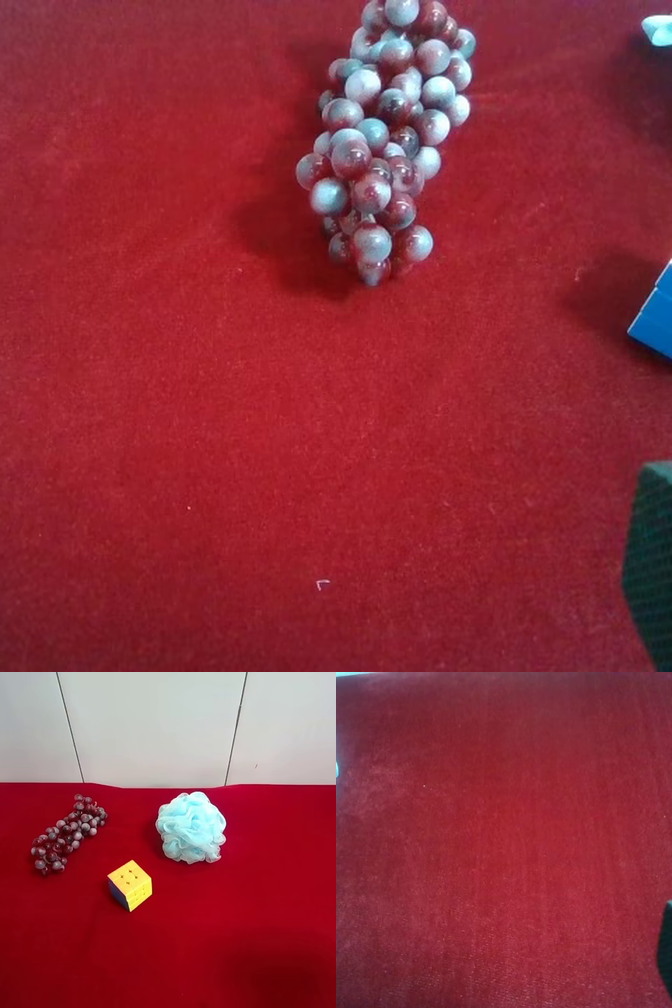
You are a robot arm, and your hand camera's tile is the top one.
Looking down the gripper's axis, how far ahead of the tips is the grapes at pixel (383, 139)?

Approximately 12.3 inches.

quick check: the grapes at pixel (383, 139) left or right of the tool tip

Looks like right.

